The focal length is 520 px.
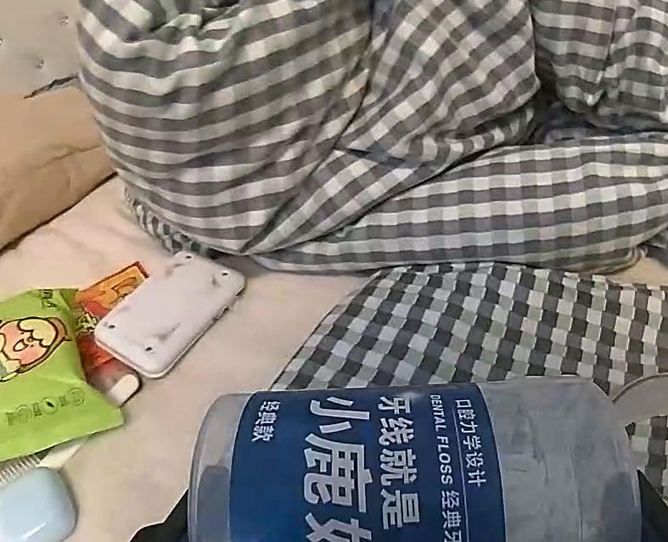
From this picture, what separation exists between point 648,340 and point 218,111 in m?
0.27

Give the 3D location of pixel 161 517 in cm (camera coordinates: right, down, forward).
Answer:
(-9.0, 11.8, 23.1)

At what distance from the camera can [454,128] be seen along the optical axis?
1.069 ft

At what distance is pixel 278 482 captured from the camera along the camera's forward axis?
0.285 ft

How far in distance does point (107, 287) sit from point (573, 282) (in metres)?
0.35

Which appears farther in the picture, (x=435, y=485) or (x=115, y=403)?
(x=115, y=403)

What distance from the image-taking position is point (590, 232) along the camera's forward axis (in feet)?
0.97

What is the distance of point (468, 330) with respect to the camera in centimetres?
29.4

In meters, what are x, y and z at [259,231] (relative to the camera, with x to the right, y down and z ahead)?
(-0.047, -0.025, 0.329)

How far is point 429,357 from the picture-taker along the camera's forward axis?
0.28 metres

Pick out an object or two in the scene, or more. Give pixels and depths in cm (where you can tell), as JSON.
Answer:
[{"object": "clear dental floss jar", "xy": [412, 509]}, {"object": "blue case", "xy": [35, 513], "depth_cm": 22.2}, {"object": "bunched checked duvet", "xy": [569, 75], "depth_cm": 31.2}, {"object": "green wipes pack", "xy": [18, 372], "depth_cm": 26.6}]

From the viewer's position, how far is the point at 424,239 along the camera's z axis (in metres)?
0.33

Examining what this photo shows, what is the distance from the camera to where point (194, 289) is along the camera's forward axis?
1.187 ft

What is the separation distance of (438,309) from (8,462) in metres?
0.29

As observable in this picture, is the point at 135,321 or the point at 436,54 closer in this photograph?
the point at 436,54

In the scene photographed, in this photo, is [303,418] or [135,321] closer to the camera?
[303,418]

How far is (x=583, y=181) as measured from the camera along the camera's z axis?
292 millimetres

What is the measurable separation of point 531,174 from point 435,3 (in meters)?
0.12
